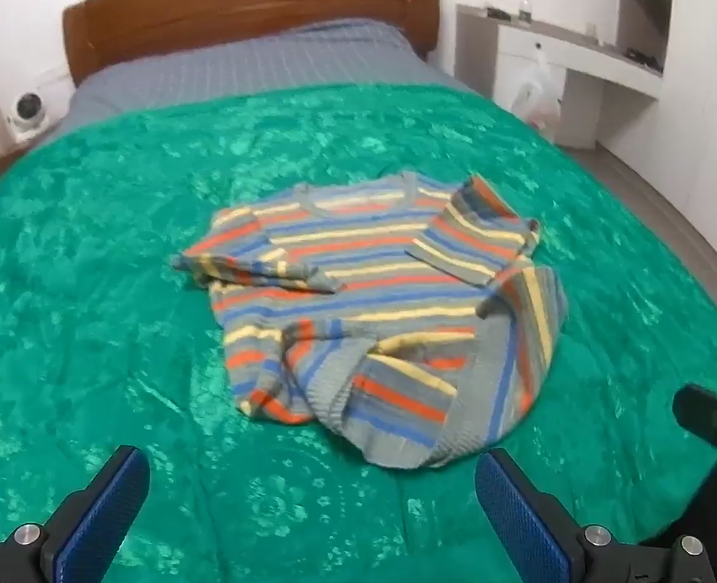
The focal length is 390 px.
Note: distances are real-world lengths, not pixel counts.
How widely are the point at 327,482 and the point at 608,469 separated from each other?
229 millimetres

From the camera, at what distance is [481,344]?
32.6 cm

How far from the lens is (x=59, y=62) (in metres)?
1.346

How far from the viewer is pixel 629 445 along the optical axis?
10.01 inches

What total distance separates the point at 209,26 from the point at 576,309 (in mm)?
1880

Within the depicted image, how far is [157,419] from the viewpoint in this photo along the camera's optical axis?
12.24 inches

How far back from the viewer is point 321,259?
1.511ft

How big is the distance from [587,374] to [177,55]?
1.979m

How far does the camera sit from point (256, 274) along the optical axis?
16.59 inches

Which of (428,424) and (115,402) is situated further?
(115,402)

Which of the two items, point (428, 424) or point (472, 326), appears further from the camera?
point (472, 326)

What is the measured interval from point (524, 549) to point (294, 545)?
8.36 inches

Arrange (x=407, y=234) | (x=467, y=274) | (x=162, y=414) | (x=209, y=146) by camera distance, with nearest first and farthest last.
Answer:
(x=162, y=414), (x=467, y=274), (x=407, y=234), (x=209, y=146)

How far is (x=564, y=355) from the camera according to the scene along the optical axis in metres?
0.324

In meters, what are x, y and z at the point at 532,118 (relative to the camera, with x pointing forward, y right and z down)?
(1.575, 0.825, -0.817)

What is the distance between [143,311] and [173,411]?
6.90 inches

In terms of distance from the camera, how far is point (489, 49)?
1.496m

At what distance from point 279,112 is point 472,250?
31.29 inches

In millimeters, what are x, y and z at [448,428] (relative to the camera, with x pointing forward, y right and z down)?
(271, 69, 99)

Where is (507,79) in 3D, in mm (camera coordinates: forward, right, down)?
(1506, 700, -974)

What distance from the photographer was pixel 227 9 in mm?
1399

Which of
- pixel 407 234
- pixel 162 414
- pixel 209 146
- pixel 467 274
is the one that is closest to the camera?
pixel 162 414

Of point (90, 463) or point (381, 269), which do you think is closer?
point (90, 463)
